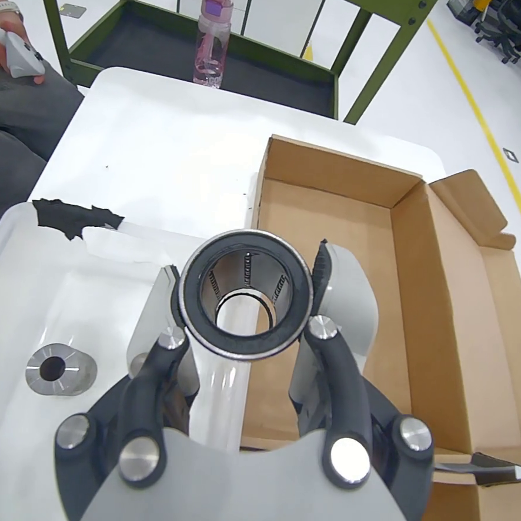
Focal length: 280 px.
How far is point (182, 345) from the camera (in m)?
0.087
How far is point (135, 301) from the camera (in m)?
0.292
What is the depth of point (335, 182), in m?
0.386
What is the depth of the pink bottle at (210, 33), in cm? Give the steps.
Physical size ≈ 7.3 cm
Endpoints: (198, 32), (229, 36)
Apparent size = sqrt((229 - 198)^2 + (36 - 32)^2) = 31 px
Depth = focal length * physical size / apparent size = 280 * 7.3 / 31 = 65.9 cm
